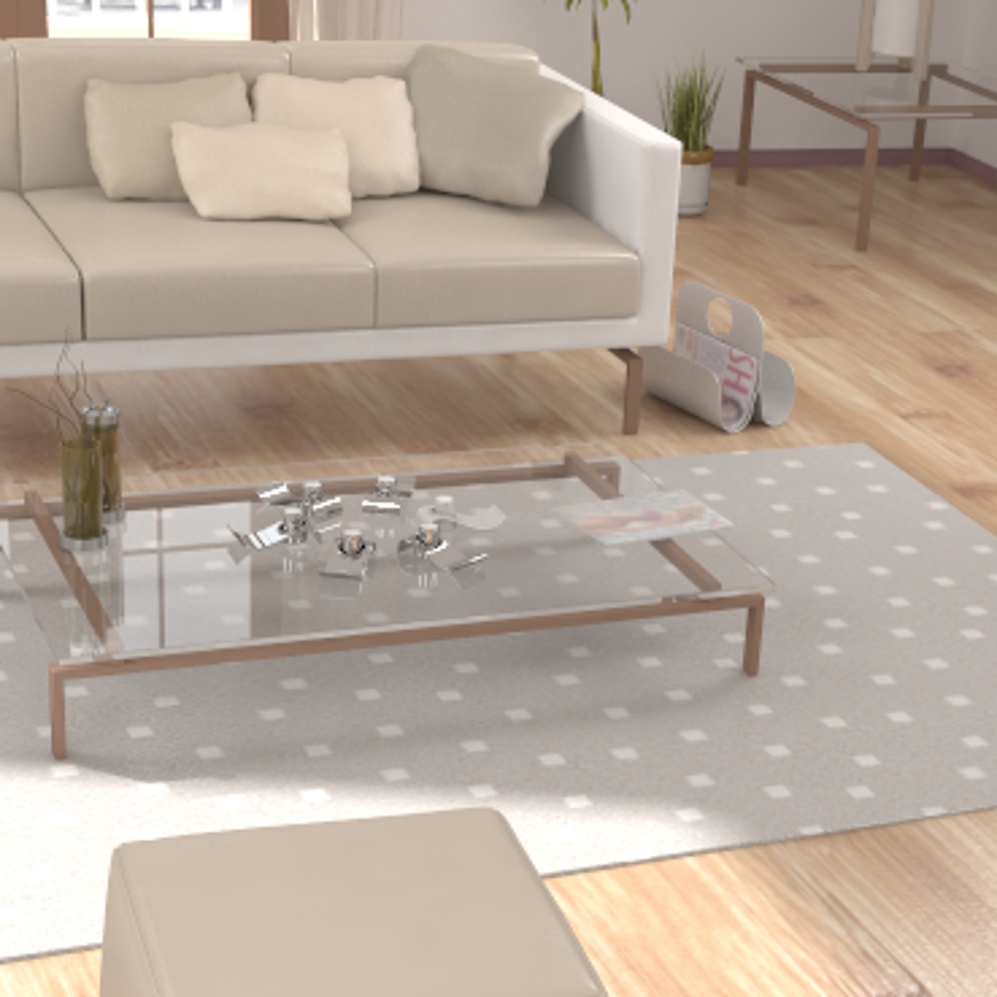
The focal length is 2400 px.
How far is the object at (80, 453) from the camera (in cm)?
379.1
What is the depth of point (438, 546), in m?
3.93
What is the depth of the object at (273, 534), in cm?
395.4
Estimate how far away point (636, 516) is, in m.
4.22
